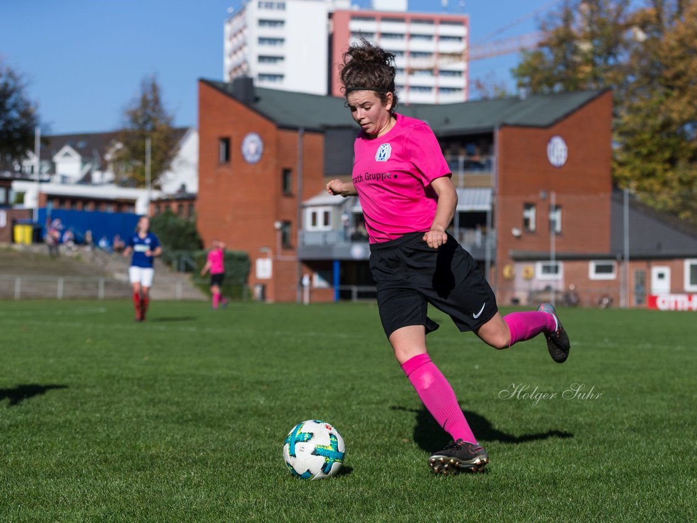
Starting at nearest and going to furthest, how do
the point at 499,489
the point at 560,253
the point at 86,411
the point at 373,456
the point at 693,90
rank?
the point at 499,489 → the point at 373,456 → the point at 86,411 → the point at 560,253 → the point at 693,90

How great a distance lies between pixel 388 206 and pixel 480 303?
728 mm

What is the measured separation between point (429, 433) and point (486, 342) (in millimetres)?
1003

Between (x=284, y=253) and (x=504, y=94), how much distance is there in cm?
2144

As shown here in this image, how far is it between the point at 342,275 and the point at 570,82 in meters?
18.1

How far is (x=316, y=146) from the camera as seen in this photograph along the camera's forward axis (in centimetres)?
5585

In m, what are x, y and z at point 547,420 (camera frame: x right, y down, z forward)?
(1.41, 1.12, 6.88)

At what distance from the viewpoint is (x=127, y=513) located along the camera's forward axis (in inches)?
163

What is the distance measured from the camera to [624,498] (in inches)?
175

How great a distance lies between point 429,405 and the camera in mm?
5193

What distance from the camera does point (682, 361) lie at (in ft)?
38.9

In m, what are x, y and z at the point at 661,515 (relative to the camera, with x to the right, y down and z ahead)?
(1.32, 1.07, 4.09)

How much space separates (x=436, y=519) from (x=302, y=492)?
0.82 m

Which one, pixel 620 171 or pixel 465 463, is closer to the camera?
pixel 465 463

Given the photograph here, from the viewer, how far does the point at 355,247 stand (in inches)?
1951

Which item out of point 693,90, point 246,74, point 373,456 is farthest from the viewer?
point 246,74

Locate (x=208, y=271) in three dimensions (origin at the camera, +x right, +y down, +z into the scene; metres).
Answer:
(-6.94, 0.50, 48.23)

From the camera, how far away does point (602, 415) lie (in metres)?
7.16

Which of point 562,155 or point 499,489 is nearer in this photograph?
point 499,489

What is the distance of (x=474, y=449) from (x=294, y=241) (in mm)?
49539

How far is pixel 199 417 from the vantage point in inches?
273

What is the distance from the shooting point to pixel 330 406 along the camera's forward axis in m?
7.50

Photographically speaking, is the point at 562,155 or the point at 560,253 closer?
the point at 560,253
